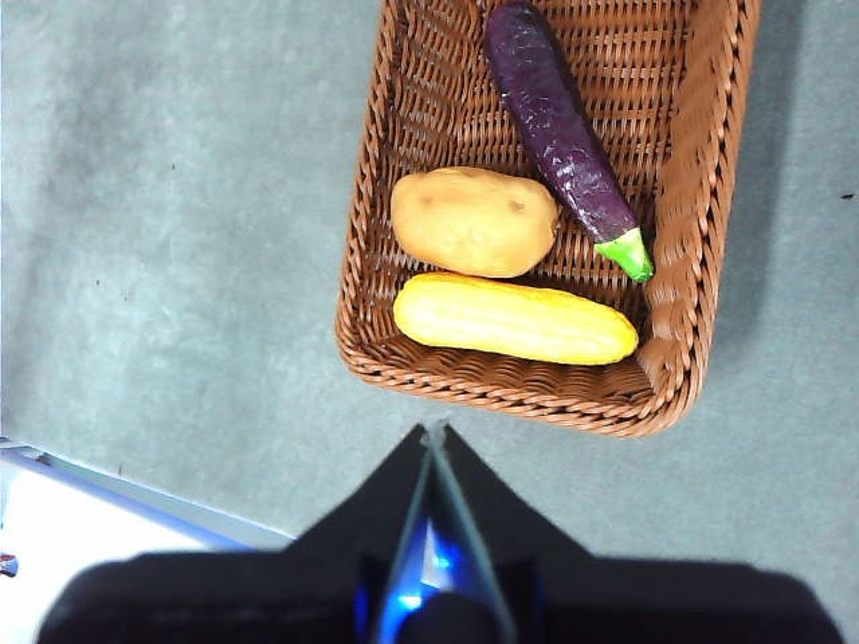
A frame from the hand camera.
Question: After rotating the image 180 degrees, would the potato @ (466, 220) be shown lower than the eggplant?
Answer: No

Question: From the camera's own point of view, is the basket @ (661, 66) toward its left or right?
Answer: Right

